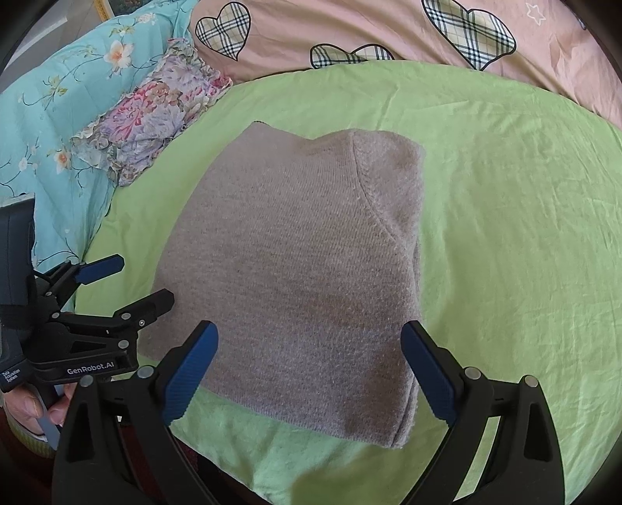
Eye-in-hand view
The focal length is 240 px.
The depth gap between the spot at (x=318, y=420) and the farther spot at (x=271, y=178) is 6.5cm.
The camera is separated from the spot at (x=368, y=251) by 15.2cm.
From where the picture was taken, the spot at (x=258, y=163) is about 20.3cm away.
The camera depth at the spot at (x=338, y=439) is 13.3cm.
